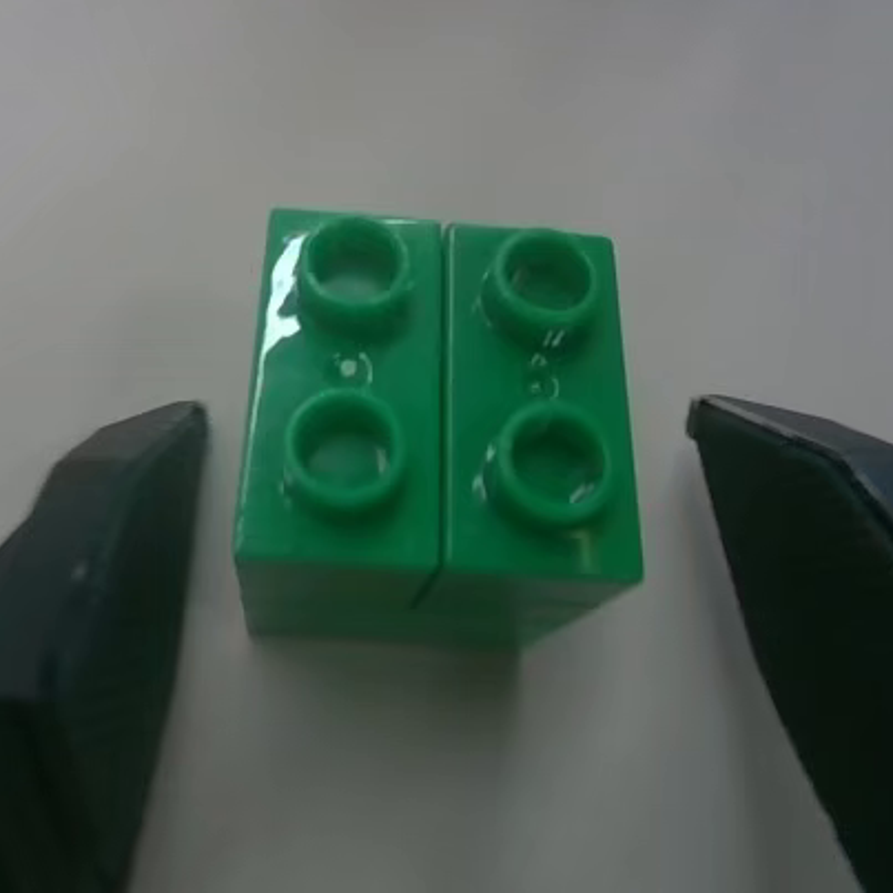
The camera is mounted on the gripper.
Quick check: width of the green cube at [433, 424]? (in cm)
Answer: 1.7 centimeters
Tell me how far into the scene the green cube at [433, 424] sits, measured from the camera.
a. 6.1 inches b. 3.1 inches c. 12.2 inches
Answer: b
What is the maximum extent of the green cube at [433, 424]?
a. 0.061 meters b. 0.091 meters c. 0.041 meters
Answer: c
